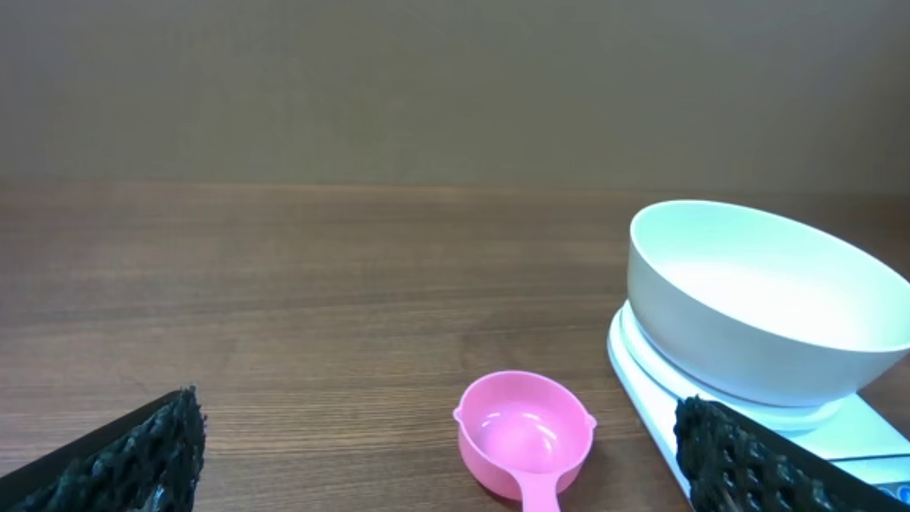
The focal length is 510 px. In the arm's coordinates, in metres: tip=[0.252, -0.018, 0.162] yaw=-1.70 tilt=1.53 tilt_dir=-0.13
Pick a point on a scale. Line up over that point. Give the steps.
Scale: at (839, 429)
Spot straight below the gripper: below the picture
Offset right in the picture ~ 0.247 m
Offset up in the picture ~ 0.149 m
Picture right, in the arm's axes = (cos(yaw), sin(yaw)) = (cos(-1.70), sin(-1.70)) = (-0.129, -0.992)
Picture up, in the arm's axes = (-sin(yaw), cos(yaw)) = (0.992, -0.129)
Move = offset right * picture right + offset up * picture up = 0.247 * (-0.129, -0.992) + 0.149 * (0.992, -0.129) = (0.116, -0.264) m
New position = tip + move = (0.252, -0.018) + (0.116, -0.264) = (0.368, -0.282) m
Distance to move = sqrt(0.116**2 + (-0.264)**2) = 0.288 m
Lined up to begin with (within 0.02 m)? 0.288 >= 0.02, so no
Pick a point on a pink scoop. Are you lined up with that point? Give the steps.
Pink scoop: at (526, 424)
Spot straight below the gripper: below the picture
Offset right in the picture ~ 0.056 m
Offset up in the picture ~ 0.150 m
Picture right, in the arm's axes = (cos(yaw), sin(yaw)) = (cos(-1.70), sin(-1.70)) = (-0.129, -0.992)
Picture up, in the arm's axes = (-sin(yaw), cos(yaw)) = (0.992, -0.129)
Move = offset right * picture right + offset up * picture up = 0.056 * (-0.129, -0.992) + 0.150 * (0.992, -0.129) = (0.142, -0.075) m
New position = tip + move = (0.252, -0.018) + (0.142, -0.075) = (0.394, -0.093) m
Distance to move = sqrt(0.142**2 + (-0.075)**2) = 0.161 m
Lined up (within 0.02 m)? 0.161 >= 0.02, so no
